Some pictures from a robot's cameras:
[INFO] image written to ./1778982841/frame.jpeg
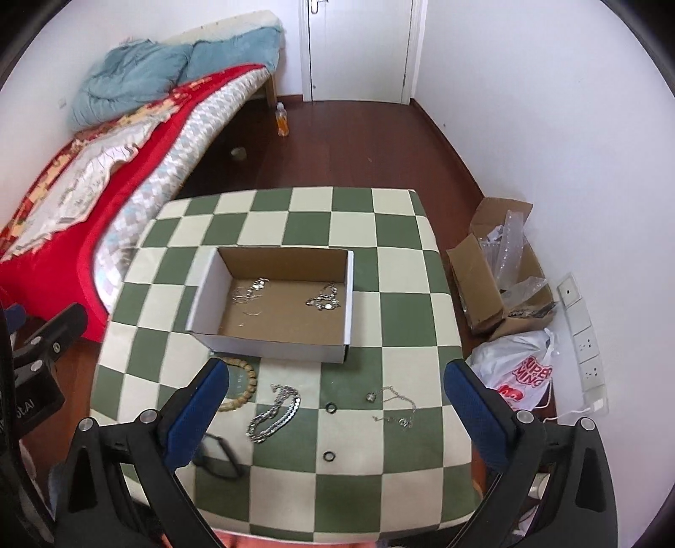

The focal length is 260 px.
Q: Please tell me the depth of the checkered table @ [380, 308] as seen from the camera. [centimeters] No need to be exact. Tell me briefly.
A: Estimated at 35 centimeters.
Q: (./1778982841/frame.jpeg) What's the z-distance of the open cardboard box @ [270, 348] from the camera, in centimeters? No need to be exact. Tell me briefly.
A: Roughly 27 centimeters.
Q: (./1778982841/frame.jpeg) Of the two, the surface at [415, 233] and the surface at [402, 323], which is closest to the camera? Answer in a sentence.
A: The surface at [402, 323] sits closer.
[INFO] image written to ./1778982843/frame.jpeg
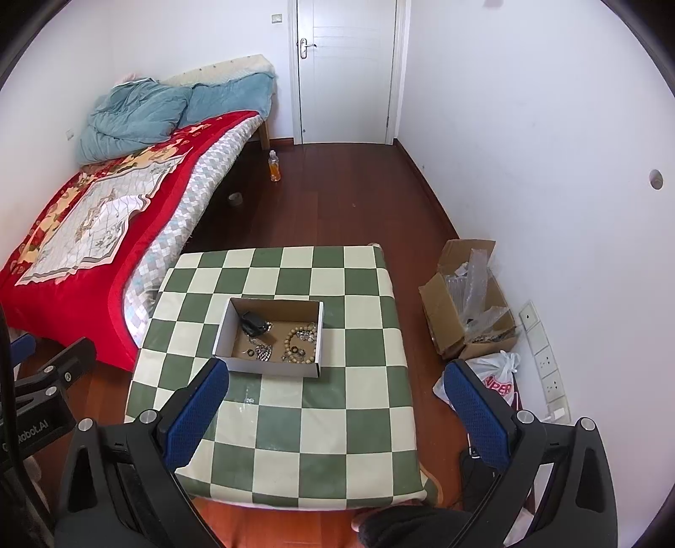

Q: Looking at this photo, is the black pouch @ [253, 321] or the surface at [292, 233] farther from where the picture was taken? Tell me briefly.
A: Farther: the surface at [292, 233]
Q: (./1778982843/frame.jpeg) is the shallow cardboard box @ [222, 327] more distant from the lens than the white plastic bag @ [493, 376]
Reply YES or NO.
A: NO
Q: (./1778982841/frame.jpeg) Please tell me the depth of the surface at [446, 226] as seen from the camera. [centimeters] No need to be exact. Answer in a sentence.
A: The depth is 106 centimeters.
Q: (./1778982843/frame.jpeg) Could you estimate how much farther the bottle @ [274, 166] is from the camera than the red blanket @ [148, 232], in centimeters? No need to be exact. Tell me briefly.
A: Roughly 100 centimeters.
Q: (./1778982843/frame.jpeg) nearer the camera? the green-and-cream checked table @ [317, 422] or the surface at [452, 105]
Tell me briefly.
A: Looks like the green-and-cream checked table @ [317, 422].
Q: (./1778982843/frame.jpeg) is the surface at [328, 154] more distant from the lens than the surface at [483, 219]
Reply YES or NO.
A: YES
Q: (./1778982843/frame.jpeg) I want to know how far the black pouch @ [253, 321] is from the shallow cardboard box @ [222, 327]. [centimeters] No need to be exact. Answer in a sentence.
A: That's roughly 6 centimeters.
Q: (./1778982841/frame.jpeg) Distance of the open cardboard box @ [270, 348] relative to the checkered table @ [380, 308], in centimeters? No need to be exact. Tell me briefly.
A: 16 centimeters or so.
